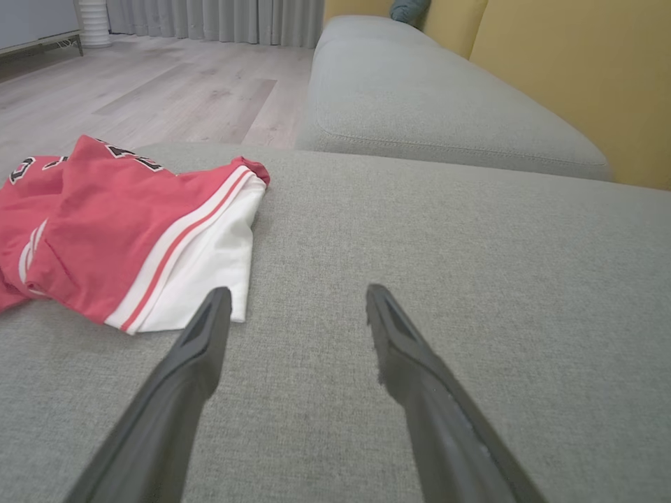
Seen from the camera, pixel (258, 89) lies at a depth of 199.9 cm.
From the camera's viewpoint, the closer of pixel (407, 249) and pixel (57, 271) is pixel (57, 271).
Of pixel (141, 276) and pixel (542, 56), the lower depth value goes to pixel (141, 276).
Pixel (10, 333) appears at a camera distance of 17.1 cm.
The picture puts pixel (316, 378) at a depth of 17.4 cm.
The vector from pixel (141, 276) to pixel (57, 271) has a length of 4.3 cm.
